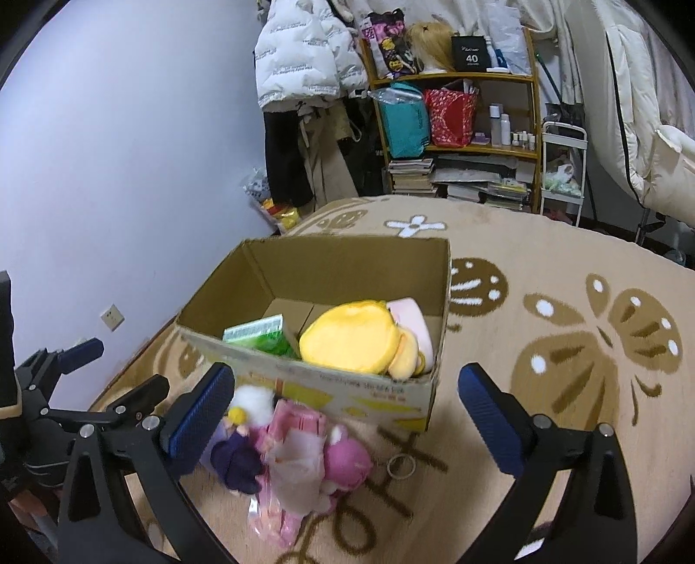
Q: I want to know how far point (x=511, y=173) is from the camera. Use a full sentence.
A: Along the camera's viewing axis, point (x=511, y=173) is 92.4 cm out.
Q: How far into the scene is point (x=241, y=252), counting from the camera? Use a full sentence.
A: In camera coordinates, point (x=241, y=252) has a depth of 31.3 cm.
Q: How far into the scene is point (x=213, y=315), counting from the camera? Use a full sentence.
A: The image puts point (x=213, y=315) at a depth of 27.7 cm.
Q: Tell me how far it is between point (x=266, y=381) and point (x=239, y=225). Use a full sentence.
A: The distance from point (x=266, y=381) to point (x=239, y=225) is 117.1 cm.
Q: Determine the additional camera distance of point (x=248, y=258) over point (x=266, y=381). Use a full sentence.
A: From the viewpoint, point (x=248, y=258) is farther than point (x=266, y=381) by approximately 9.7 cm.
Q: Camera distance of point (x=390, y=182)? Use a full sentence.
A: The z-distance from the camera to point (x=390, y=182) is 115.6 cm.
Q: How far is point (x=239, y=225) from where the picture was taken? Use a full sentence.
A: Point (x=239, y=225) appears at a camera distance of 123.1 cm.
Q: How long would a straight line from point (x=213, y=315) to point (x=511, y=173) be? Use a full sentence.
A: Measured in 3D, the distance from point (x=213, y=315) to point (x=511, y=173) is 120.0 cm.
